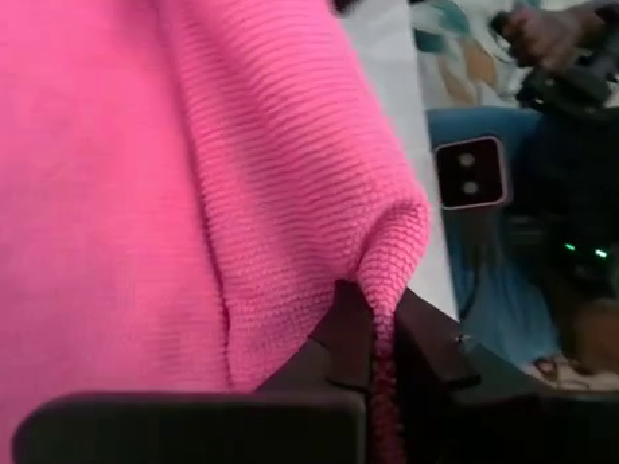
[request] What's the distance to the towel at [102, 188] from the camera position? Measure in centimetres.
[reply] 10.6 centimetres.
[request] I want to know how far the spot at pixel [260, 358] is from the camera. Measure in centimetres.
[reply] 12.2 centimetres.
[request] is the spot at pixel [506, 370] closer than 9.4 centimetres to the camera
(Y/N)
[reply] Y.
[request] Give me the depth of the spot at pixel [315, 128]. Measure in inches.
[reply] 4.2 inches.
